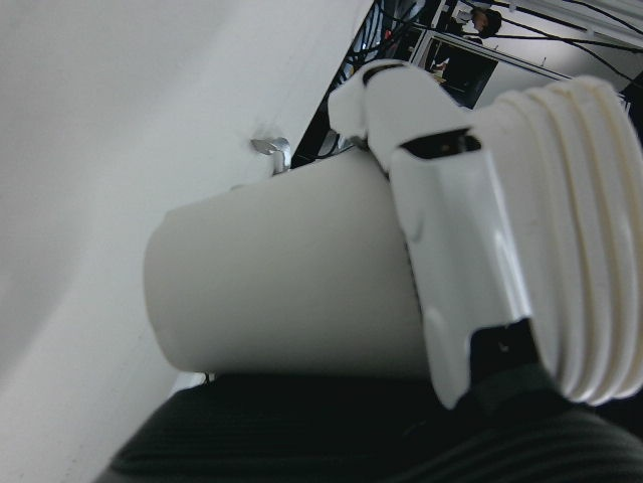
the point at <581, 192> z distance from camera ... 91 millimeters
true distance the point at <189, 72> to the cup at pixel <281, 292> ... 214 millimeters
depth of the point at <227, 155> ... 380 millimeters
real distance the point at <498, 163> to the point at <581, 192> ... 17 millimeters
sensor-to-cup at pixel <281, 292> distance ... 111 millimeters
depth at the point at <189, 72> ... 278 millimeters
